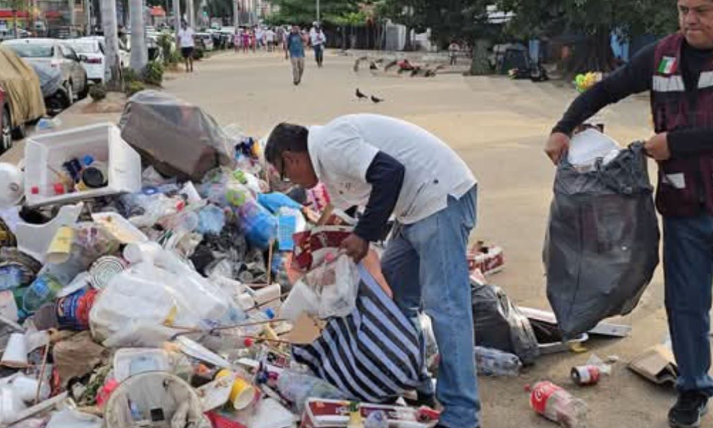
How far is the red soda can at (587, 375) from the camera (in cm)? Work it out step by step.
Edge pixels: (570, 373), (601, 373)
Physical size ≈ 15.5 cm
Apparent size = 601 − 570 = 31 px
Focal length ≈ 840 px
Distance = focal length × physical size / apparent size = 840 × 15.5 / 31 = 420.0 cm
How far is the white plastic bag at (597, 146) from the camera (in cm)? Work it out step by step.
Edge pixels: (568, 148), (621, 148)
Physical size ≈ 23.7 cm
Apparent size = 621 − 568 = 53 px
Distance = focal length × physical size / apparent size = 840 × 23.7 / 53 = 375.6 cm
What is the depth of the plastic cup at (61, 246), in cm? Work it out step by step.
Edge pixels: (65, 226), (55, 263)
Physical size ≈ 21.3 cm
Apparent size = √((65 − 55)² + (263 − 226)²) = 38 px
Distance = focal length × physical size / apparent size = 840 × 21.3 / 38 = 470.8 cm
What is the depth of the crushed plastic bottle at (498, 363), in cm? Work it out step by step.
Edge pixels: (475, 359), (522, 364)
Physical size ≈ 24.3 cm
Apparent size = √((522 − 475)² + (364 − 359)²) = 47 px
Distance = focal length × physical size / apparent size = 840 × 24.3 / 47 = 434.3 cm
